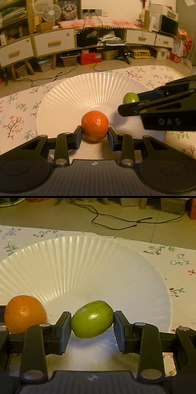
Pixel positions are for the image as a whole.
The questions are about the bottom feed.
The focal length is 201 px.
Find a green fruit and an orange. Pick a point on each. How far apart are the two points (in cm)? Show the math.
Green fruit: pixel (92, 319), depth: about 13.4 cm
Orange: pixel (25, 313), depth: about 16.5 cm
Gap in the image plane: about 5.8 cm
Depth gap = 16.5 - 13.4 = 3.1 cm
Distance = sqrt(gap in the image plane^2 + depth gap^2) = sqrt(5.8^2 + 3.1^2) = 6.6 cm
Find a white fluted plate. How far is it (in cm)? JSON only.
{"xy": [93, 262], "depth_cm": 24.1}
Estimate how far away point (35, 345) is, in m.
0.075
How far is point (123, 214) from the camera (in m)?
1.064
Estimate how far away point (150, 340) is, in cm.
8.0
